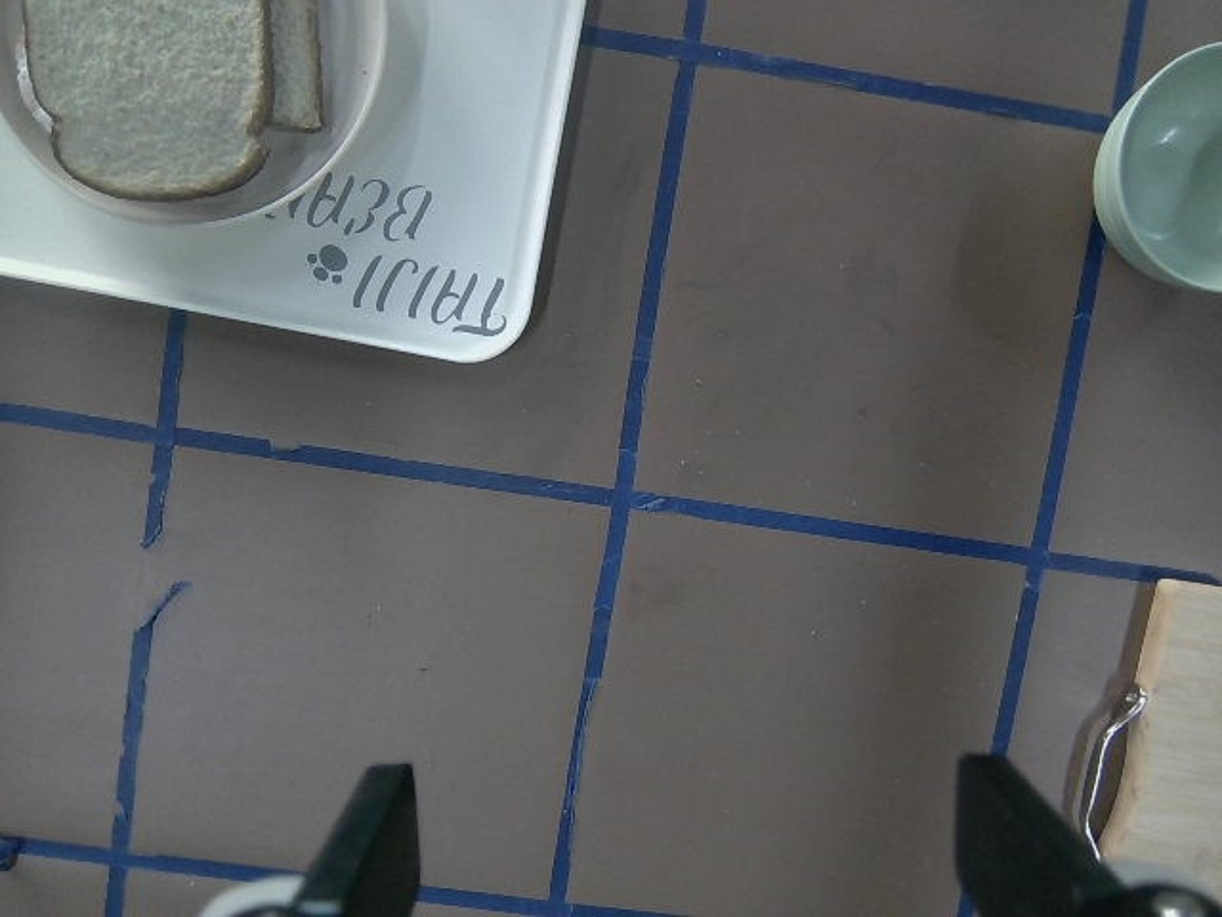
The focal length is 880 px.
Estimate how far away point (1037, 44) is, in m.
0.470
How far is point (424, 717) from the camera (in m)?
0.489
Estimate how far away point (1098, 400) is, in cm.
49.0
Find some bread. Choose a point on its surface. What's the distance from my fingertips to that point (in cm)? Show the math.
Where the fingertips would meet: at (681, 784), depth ≈ 16.0 cm
Bread: at (155, 96), depth ≈ 42.1 cm
Ahead = object depth − fingertip depth = 42.1 − 16.0 = 26.1 cm
Right of the fingertips ≈ -23.5 cm
Down from the fingertips ≈ -23.1 cm
Distance = √(ahead² + right² + down²) = √(26.1² + (-23.5)² + (-23.1)²) = 42.0 cm
